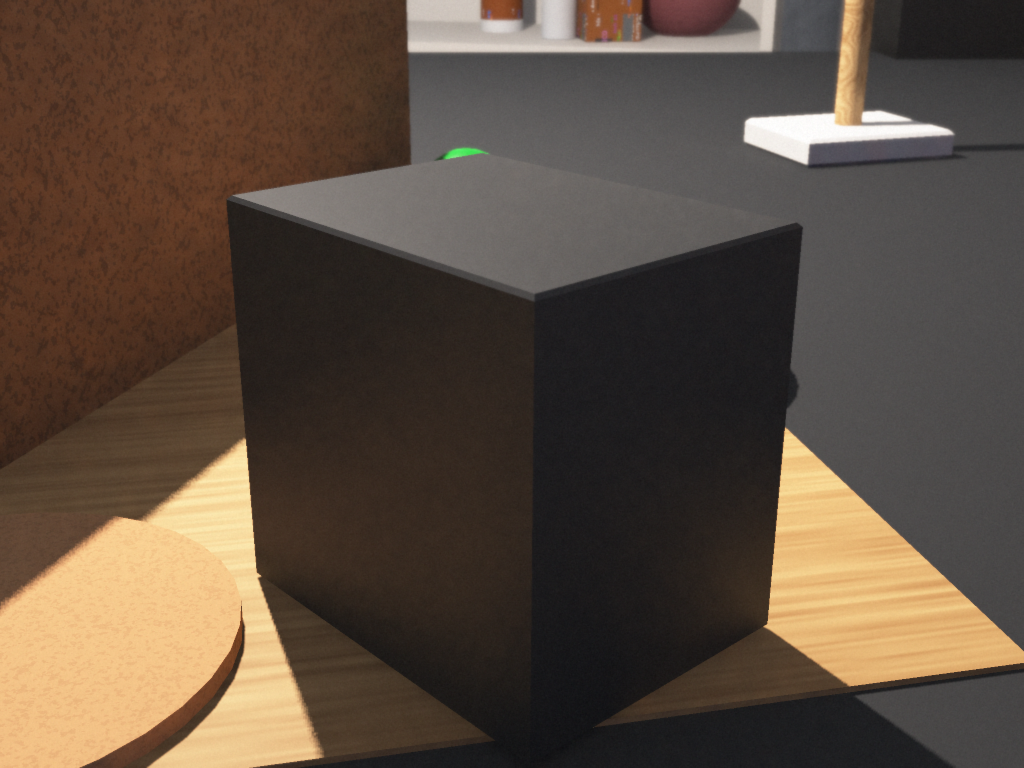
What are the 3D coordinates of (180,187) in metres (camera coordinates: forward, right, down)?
(0.376, -0.099, -0.059)

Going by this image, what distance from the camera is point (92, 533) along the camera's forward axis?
0.273 meters

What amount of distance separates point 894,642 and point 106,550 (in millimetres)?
161

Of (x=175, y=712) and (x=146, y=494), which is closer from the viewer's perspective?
(x=175, y=712)

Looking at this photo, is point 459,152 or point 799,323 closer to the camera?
point 799,323

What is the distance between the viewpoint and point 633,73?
3.287 ft

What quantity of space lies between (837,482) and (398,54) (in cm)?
30.0

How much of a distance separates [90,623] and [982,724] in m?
0.164

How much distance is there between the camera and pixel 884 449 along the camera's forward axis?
1.075ft

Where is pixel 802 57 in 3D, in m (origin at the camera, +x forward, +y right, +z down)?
(1.101, 0.254, -0.286)

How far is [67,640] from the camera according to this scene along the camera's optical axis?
23.4 cm

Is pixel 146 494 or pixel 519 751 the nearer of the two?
pixel 519 751

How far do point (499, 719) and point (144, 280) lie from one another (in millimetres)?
205

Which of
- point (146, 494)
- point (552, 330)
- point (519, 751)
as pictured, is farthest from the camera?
point (146, 494)

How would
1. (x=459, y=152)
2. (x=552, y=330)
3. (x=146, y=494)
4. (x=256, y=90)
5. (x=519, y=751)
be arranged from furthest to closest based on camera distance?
(x=459, y=152)
(x=256, y=90)
(x=146, y=494)
(x=519, y=751)
(x=552, y=330)

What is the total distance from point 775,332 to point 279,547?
0.351 ft

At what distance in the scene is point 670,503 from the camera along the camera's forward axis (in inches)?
8.36

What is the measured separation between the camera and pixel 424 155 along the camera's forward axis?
0.689 meters

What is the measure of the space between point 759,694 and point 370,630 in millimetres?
72

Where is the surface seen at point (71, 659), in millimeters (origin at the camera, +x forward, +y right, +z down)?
(228, -80, 50)

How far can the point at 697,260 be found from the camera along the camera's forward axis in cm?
19.9

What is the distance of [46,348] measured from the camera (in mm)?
324

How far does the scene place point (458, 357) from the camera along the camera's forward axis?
193 millimetres
